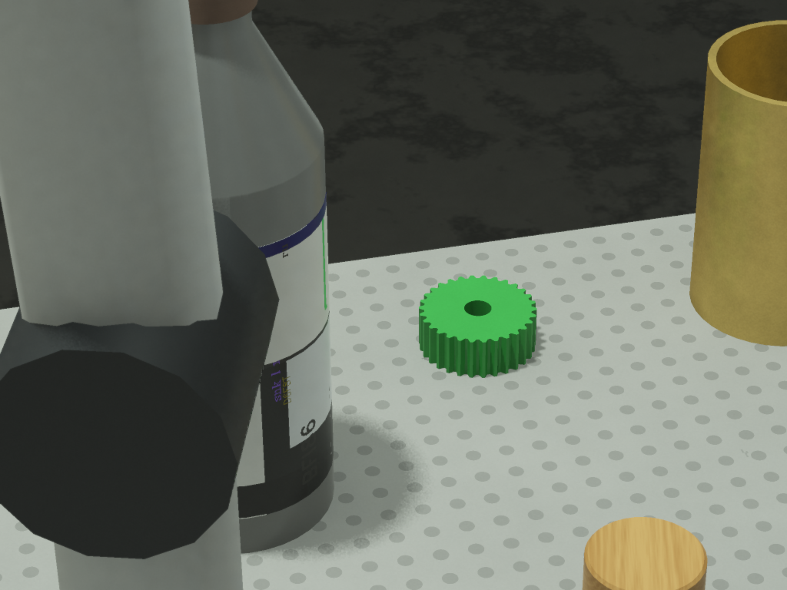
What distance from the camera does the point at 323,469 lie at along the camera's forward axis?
0.772 m

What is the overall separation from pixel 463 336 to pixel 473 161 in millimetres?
1646

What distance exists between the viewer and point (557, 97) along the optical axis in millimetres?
2591

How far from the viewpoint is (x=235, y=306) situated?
574 millimetres

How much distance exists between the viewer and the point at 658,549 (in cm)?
72.3

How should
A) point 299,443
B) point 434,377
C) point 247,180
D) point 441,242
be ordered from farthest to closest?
1. point 441,242
2. point 434,377
3. point 299,443
4. point 247,180

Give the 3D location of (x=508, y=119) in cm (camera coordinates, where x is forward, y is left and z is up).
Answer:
(255.2, -12.7, 19.4)

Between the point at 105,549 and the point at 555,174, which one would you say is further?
the point at 555,174

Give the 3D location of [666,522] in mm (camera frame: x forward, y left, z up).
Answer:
(734, -87, -72)

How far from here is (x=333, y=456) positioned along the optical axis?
2.575 ft

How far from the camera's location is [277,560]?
76.4 centimetres

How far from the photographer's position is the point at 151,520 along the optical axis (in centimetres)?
56.3

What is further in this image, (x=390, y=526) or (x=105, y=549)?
(x=390, y=526)

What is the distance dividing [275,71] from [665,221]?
0.280 meters

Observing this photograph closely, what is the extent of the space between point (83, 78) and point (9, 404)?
8.6cm

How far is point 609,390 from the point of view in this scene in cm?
84.0

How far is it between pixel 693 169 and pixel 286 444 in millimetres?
1759
